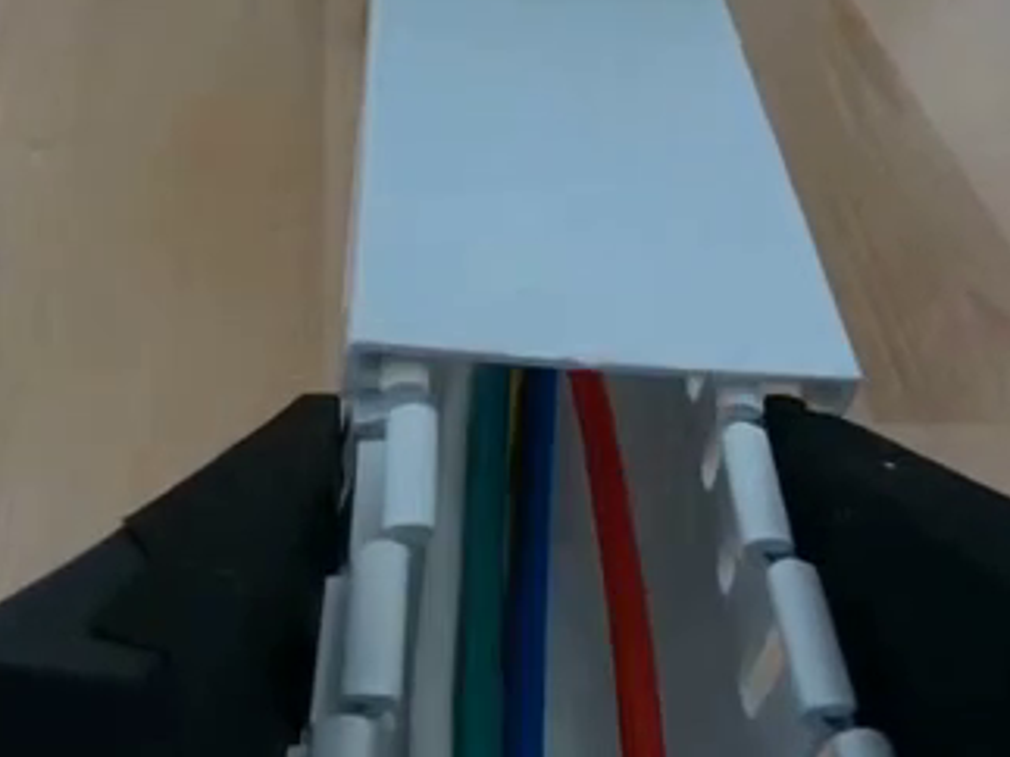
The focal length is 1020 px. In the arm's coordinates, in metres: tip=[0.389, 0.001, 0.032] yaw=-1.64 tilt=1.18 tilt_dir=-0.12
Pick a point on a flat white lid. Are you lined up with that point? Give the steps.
Flat white lid: at (580, 164)
Spot straight below the gripper: (567, 442)
Offset right in the image ≈ 0.001 m
Offset up in the image ≈ 0.028 m
Image right, in the arm's axes = (cos(yaw), sin(yaw)) = (cos(-1.64), sin(-1.64)) = (-0.069, -0.998)
Image up, in the arm's axes = (-sin(yaw), cos(yaw)) = (0.998, -0.069)
Move = offset right × image right + offset up × image up = 0.001 × (-0.069, -0.998) + 0.028 × (0.998, -0.069) = (0.028, -0.003) m
New position = tip + move = (0.389, 0.001) + (0.028, -0.003) = (0.417, -0.002) m
Length of the move = √(0.028² + (-0.003)²) = 0.028 m
Lined up (within 0.02 m)? 0.028 ≥ 0.02, so no
